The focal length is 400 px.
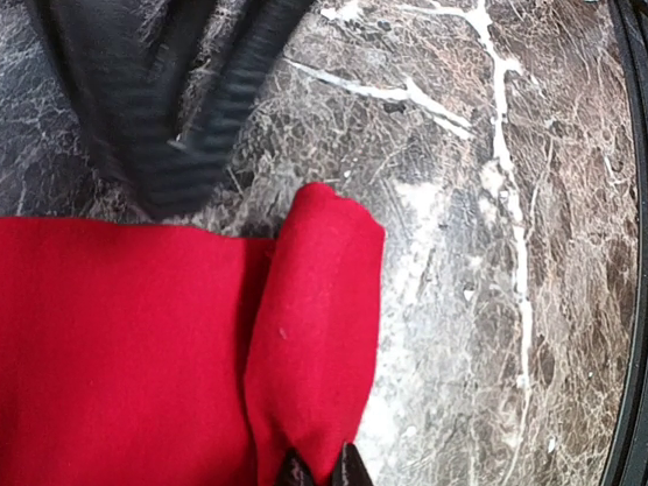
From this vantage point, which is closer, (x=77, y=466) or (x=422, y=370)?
(x=77, y=466)

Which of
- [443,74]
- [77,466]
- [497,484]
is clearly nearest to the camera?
[77,466]

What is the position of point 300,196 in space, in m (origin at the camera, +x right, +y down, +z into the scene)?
(-0.006, -0.012, 0.101)

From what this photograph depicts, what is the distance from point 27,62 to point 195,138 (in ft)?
0.31

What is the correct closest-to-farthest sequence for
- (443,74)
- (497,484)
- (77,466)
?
(77,466) → (497,484) → (443,74)

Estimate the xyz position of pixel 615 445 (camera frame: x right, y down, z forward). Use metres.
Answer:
(0.131, 0.089, 0.130)

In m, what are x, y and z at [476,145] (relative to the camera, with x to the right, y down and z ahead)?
(0.057, -0.037, 0.140)

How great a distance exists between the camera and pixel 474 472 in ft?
0.37

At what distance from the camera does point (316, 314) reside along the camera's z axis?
8.7 centimetres

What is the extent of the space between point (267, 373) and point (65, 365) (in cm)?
5.2

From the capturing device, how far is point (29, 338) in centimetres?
8.2

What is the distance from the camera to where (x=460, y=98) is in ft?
0.47

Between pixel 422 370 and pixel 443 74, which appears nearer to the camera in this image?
pixel 422 370

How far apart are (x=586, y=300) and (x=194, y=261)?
14.8cm

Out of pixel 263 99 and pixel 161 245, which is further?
pixel 263 99

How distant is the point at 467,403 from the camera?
117mm

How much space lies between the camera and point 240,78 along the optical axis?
2.92 inches

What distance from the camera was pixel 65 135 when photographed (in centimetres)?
10.4

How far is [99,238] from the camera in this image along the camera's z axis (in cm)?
9.4

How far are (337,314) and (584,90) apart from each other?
18.5cm

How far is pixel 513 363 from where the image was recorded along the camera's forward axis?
124 millimetres

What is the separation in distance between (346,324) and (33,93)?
12.5 centimetres

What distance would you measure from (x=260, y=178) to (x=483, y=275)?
7.9cm
